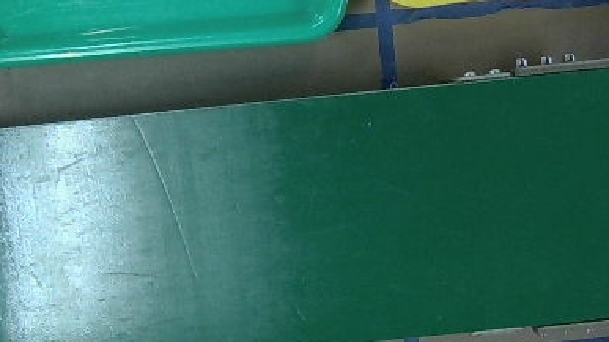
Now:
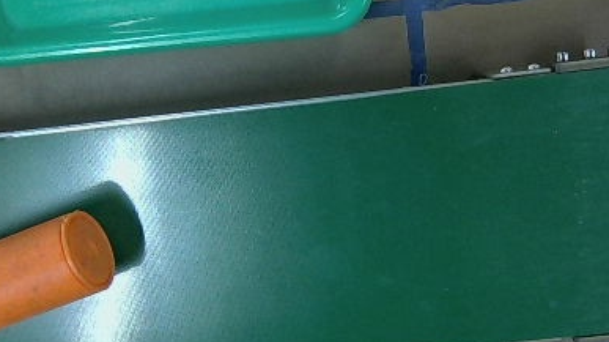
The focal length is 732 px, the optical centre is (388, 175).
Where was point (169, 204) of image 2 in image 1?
[152, 198]
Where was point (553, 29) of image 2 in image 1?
[513, 41]
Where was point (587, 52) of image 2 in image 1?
[544, 59]
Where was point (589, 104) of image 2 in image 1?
[546, 106]
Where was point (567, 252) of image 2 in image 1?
[527, 246]
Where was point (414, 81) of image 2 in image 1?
[385, 87]
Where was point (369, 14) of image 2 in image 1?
[342, 26]
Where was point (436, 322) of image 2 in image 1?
[404, 313]
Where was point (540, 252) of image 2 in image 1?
[502, 246]
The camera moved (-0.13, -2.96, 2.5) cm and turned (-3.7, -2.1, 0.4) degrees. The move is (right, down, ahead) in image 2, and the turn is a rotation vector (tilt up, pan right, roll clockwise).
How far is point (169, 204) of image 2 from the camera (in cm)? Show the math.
Same point in image 1: (152, 198)
Lens distortion: small
Without the rotation = (152, 198) rotated by (3.7, 2.1, -0.4) degrees = (181, 152)
Parallax in y = 152 - 204 = -52 px
Pixels from centre = 152 - 175 = -23 px
Depth = (focal length * move down - pixels from centre * move ahead) / parallax = (732 * (-2.96) - (-23) * 2.5) / (-52) = (-2166.72 - (-57.5)) / (-52) = -2109.22 / (-52) = 40.6 cm
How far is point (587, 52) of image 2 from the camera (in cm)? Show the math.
Same point in image 1: (544, 59)
Lens distortion: small
Without the rotation = (544, 59) rotated by (3.7, 2.1, -0.4) degrees = (573, 8)
Parallax in y = 8 - 52 = -44 px
Pixels from centre = 8 - 175 = -167 px
Depth = (focal length * move down - pixels from centre * move ahead) / parallax = (732 * (-2.96) - (-167) * 2.5) / (-44) = (-2166.72 - (-417.5)) / (-44) = -1749.22 / (-44) = 39.8 cm
